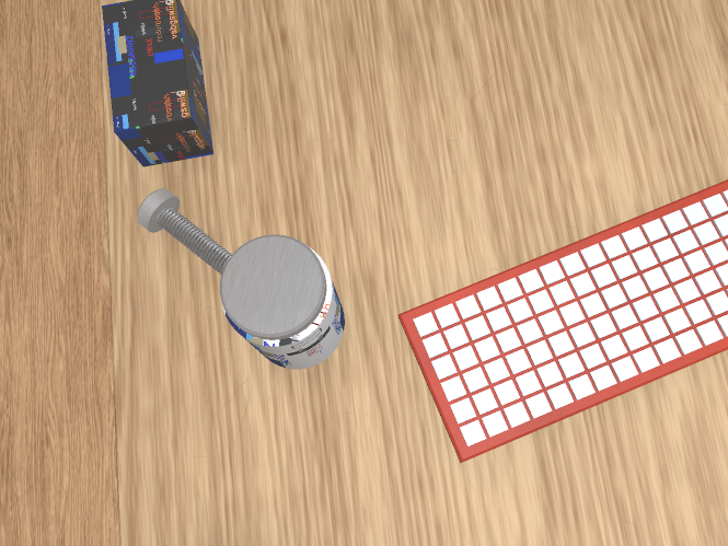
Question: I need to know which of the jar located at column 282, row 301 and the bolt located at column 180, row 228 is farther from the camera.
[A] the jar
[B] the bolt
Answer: [B] the bolt

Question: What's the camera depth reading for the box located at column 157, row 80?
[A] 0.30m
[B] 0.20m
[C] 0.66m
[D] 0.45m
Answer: [C] 0.66m

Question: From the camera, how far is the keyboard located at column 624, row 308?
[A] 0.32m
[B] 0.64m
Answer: [B] 0.64m

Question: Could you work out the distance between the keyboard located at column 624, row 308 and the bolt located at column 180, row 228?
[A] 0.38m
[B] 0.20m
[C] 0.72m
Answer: [A] 0.38m

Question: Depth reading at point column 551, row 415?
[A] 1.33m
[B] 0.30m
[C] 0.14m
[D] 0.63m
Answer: [D] 0.63m

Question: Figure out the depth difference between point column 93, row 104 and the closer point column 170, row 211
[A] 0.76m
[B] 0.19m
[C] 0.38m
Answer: [A] 0.76m

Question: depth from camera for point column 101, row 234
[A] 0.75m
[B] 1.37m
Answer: [B] 1.37m

